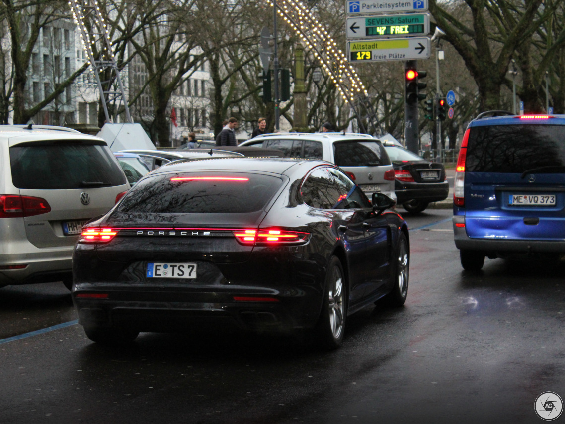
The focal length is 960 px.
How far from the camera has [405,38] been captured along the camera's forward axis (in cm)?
2349

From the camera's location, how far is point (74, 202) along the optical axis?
359 inches

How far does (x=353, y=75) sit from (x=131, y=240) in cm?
3198

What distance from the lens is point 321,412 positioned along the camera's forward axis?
5213mm

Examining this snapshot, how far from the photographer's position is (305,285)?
6472mm

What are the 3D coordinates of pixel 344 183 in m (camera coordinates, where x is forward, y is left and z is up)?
(8.15, -0.53, 0.24)

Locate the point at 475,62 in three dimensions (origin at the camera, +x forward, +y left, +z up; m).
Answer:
(28.74, -5.77, 4.48)

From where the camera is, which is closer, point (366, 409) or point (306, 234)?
point (366, 409)

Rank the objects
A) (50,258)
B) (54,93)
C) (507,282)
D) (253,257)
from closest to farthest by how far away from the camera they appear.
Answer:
(253,257), (50,258), (507,282), (54,93)

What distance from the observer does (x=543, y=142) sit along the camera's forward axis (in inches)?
416

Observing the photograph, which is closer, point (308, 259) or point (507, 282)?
point (308, 259)

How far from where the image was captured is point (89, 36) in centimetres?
2854

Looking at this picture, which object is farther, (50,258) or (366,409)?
(50,258)

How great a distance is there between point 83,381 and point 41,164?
3.51 metres

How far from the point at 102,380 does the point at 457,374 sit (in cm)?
226

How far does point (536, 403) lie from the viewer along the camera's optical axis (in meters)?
5.40

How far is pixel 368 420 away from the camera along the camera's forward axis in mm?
5051

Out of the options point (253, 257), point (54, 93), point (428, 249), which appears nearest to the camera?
point (253, 257)

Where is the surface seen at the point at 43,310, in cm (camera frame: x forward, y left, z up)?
(899, 223, -92)

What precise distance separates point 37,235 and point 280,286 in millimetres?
3347

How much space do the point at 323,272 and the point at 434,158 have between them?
45.4m

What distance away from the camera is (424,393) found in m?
5.63

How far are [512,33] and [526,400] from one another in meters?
23.5
